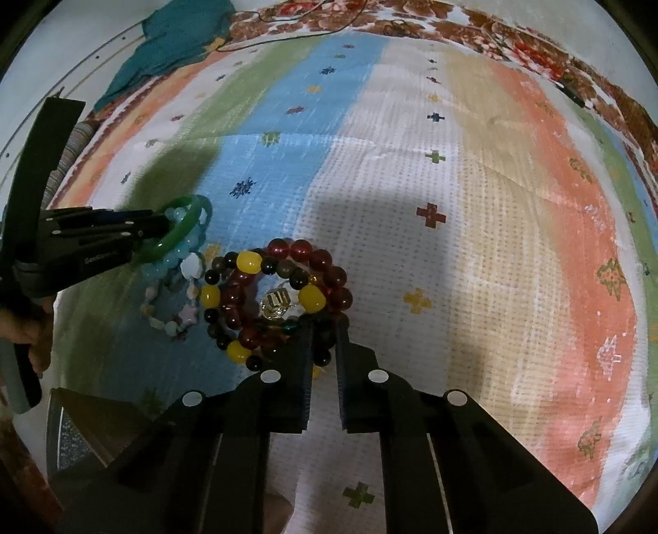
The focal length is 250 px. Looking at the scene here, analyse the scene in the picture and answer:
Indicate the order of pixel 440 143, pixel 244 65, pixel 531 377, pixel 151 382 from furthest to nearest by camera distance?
1. pixel 244 65
2. pixel 440 143
3. pixel 151 382
4. pixel 531 377

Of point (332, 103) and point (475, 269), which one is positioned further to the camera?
point (332, 103)

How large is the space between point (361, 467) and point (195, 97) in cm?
46.8

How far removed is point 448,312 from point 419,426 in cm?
8.8

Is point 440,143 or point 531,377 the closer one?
point 531,377

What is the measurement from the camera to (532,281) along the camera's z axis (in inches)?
4.96

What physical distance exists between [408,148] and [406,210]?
0.064 metres

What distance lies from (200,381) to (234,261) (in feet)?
0.255

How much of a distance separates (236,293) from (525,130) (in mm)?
327

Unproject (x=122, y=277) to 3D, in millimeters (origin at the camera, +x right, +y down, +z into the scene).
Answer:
(-175, 8, 162)

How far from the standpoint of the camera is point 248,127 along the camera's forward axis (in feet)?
0.731

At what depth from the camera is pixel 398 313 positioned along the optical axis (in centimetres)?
13.2

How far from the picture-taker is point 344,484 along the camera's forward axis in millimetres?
96

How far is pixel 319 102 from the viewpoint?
0.227m

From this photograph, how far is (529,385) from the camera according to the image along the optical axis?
0.339 ft

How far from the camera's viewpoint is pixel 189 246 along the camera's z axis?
0.534ft

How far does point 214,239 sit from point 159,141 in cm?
20.8

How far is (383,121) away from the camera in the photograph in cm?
19.8

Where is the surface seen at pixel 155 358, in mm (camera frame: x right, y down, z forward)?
(-118, 62, 136)

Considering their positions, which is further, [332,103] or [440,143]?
[332,103]

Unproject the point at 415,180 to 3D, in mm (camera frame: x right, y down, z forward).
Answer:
(62, -63, 165)

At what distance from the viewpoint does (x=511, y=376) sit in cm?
10.8

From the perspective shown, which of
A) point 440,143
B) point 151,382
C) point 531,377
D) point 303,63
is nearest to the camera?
point 531,377
